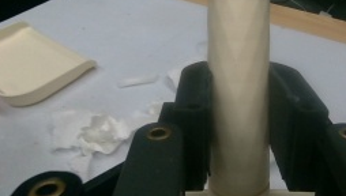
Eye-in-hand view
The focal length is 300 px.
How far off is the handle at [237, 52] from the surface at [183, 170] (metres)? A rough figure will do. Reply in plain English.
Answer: The 3D distance between the surface at [183, 170] and the handle at [237, 52] comes to 0.04 metres.
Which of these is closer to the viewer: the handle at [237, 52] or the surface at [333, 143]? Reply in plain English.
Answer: Of the handle at [237, 52] and the surface at [333, 143], the shallower in depth is the surface at [333, 143].
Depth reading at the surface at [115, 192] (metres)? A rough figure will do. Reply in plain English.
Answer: The surface at [115, 192] is at a depth of 0.06 metres.
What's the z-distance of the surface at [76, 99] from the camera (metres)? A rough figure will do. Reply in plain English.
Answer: The camera depth at the surface at [76, 99] is 0.34 metres.
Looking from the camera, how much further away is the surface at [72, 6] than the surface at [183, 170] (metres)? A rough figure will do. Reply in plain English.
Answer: Along the depth axis, the surface at [72, 6] lies beyond the surface at [183, 170] by 0.46 metres.
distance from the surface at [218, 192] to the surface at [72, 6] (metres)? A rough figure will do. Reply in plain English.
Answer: The actual distance between the surface at [218, 192] and the surface at [72, 6] is close to 0.50 metres.
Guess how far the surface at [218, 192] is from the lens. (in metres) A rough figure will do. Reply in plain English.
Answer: The surface at [218, 192] has a depth from the camera of 0.09 metres.
